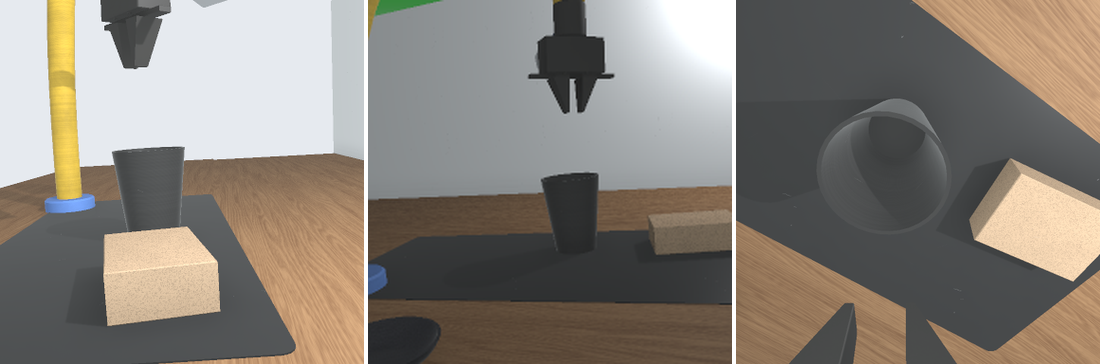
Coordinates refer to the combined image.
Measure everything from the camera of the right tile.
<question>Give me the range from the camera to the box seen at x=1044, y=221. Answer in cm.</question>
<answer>I'd estimate 29.3 cm.</answer>
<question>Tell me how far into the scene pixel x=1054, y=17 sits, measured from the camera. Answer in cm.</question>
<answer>Maybe 25.4 cm.</answer>
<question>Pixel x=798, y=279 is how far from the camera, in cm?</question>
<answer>38.6 cm or so.</answer>
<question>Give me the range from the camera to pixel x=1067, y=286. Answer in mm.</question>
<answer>379 mm.</answer>
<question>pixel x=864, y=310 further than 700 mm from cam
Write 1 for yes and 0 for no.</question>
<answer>0</answer>
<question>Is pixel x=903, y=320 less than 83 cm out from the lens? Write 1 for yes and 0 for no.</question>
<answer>1</answer>
